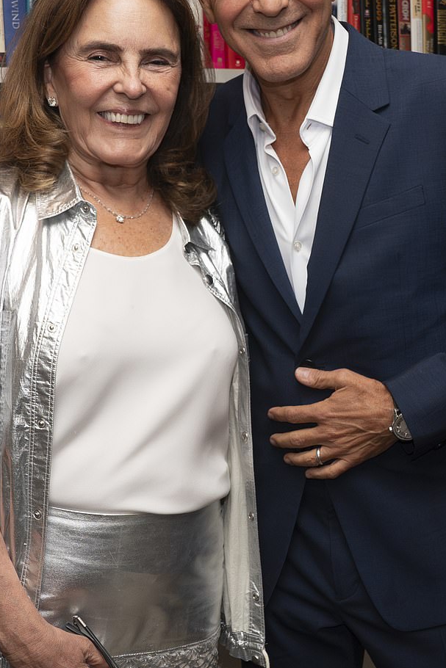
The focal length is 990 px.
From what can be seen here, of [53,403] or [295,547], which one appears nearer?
[53,403]

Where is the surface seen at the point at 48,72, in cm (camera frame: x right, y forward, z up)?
(-26, 147, 39)

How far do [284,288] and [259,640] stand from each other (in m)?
0.56

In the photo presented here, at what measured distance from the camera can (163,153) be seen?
163 centimetres

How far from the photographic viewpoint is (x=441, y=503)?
153cm

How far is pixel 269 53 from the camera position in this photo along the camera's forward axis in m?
1.51

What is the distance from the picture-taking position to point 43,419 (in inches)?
52.6

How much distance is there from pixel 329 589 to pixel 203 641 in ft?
0.70

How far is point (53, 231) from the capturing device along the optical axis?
1.39 meters

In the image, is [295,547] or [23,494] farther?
[295,547]

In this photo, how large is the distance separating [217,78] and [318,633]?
127 centimetres

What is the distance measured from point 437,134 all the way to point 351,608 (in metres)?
0.73

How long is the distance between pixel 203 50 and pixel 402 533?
33.9 inches

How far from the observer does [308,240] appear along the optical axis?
4.99 feet

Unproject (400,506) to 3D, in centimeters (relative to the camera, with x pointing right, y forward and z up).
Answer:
(27, 152, -26)

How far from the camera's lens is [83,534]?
53.3 inches

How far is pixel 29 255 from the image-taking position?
1.36 m

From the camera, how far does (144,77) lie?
1408mm

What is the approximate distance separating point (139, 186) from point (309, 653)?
0.80 m

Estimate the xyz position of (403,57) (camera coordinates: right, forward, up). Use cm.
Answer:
(28, 154, 43)
